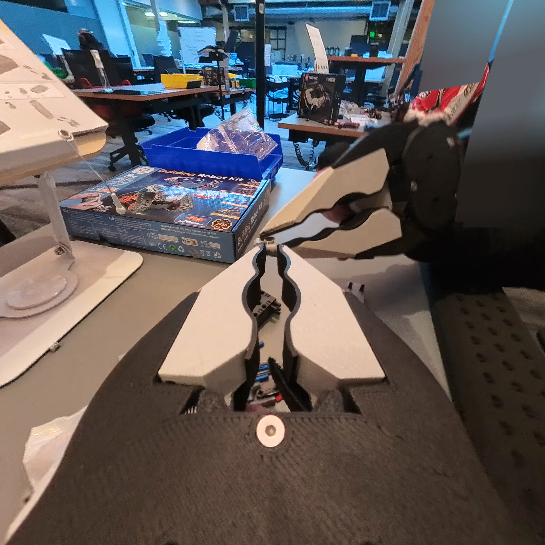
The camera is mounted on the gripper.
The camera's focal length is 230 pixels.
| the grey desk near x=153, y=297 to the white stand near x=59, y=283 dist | 13.2 cm. |
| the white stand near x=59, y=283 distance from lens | 31.4 cm. |
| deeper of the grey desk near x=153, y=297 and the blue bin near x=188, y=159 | The blue bin. |
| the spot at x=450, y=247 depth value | 28.7 cm. |
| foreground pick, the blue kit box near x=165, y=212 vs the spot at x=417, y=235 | The spot at x=417, y=235. |
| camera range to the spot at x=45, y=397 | 21.8 cm. |
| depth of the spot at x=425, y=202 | 16.8 cm. |
